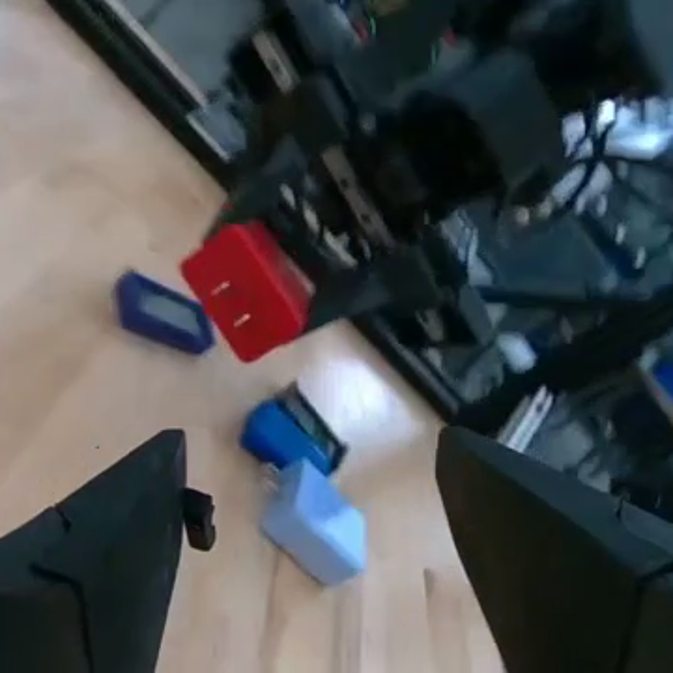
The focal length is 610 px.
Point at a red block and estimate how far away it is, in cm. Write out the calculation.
Pixel: (242, 277)
Opposite edges: (213, 236), (286, 342)
Span in the image = sqrt((286 - 213)^2 + (342 - 236)^2) = 129 px
Physical span: about 4.6 cm
Depth = focal length * physical span / span in the image = 610 * 4.6 / 129 = 21.8 cm
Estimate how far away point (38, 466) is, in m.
0.241
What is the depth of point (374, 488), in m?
0.448
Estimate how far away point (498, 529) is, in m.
0.084
